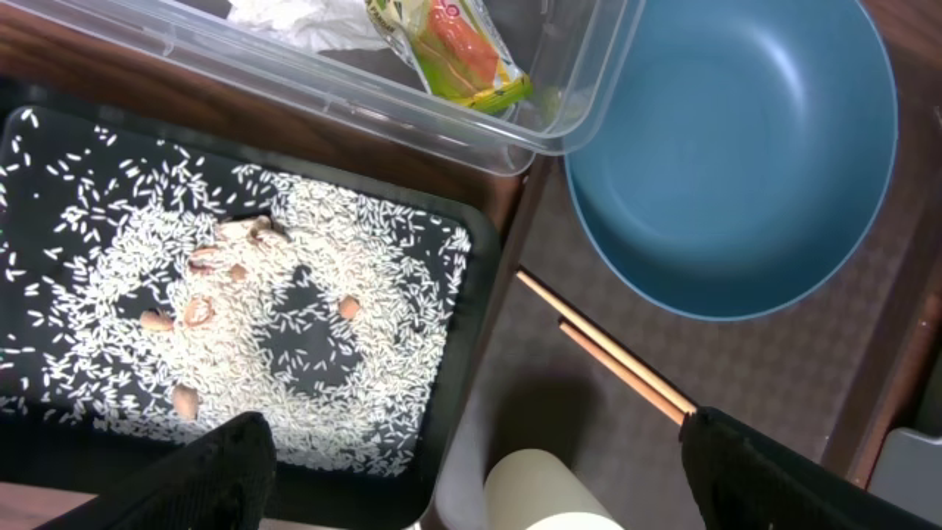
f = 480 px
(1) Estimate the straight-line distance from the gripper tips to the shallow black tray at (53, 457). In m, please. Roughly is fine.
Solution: Looks like 0.28 m.
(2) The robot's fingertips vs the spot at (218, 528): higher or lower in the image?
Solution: The robot's fingertips are higher in the image.
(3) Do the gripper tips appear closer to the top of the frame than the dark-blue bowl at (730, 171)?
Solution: No.
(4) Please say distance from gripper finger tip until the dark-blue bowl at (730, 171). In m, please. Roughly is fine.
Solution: roughly 0.29 m
